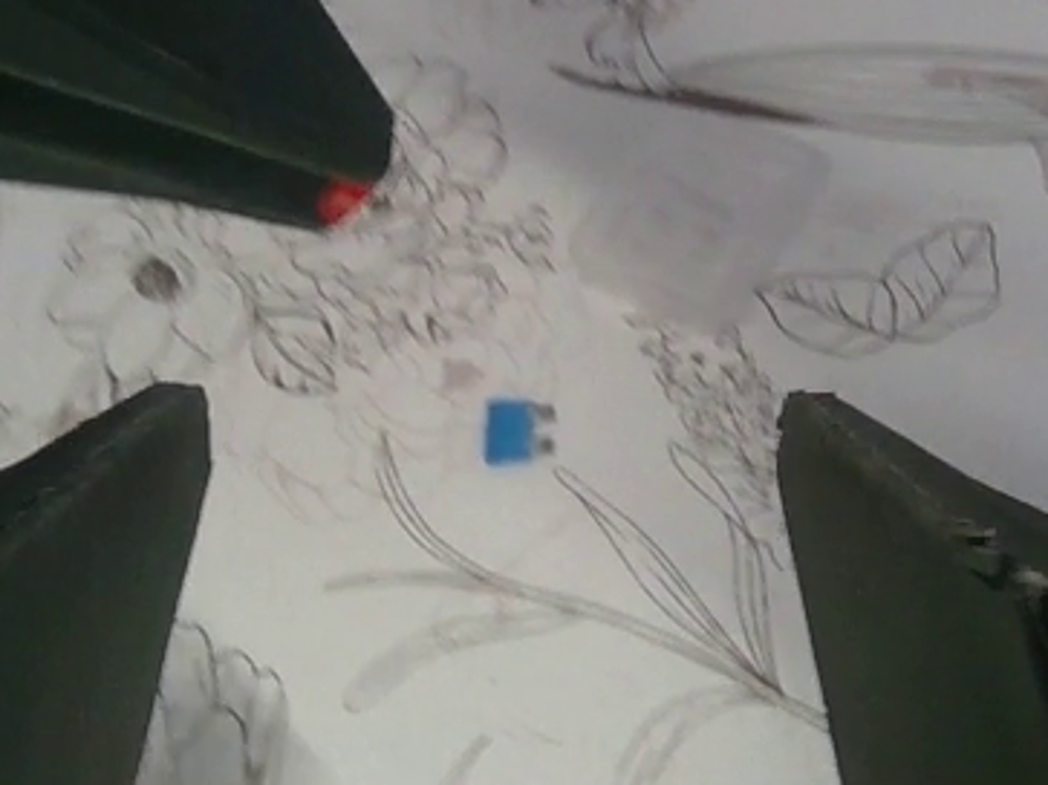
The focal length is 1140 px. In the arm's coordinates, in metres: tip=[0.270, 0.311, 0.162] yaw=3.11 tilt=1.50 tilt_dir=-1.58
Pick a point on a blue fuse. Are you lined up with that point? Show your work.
Blue fuse: at (515, 422)
Spot straight below the gripper: (677, 713)
Gap right in the picture ≈ -0.041 m
Gap up in the picture ≈ 0.083 m
Picture right, in the arm's axes = (cos(yaw), sin(yaw)) = (cos(3.11), sin(3.11)) = (-1.000, 0.032)
Picture up, in the arm's axes = (-sin(yaw), cos(yaw)) = (-0.032, -1.000)
Move = gap right × picture right + gap up × picture up = -0.041 × (-1.000, 0.032) + 0.083 × (-0.032, -1.000) = (0.038, -0.084) m
New position = tip + move = (0.270, 0.311) + (0.038, -0.084) = (0.308, 0.227) m
Length of the move = √(0.038² + (-0.084)²) = 0.092 m
Lined up (within 0.02 m)? 0.092 ≥ 0.02, so no
